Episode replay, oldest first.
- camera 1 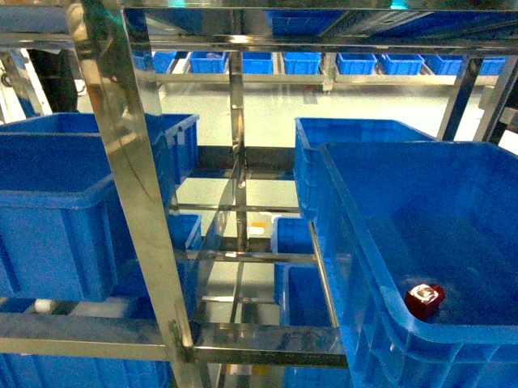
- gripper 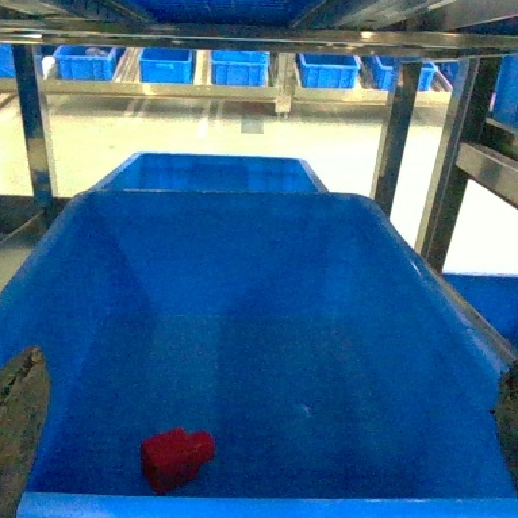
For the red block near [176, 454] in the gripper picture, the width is 60 millimeters.
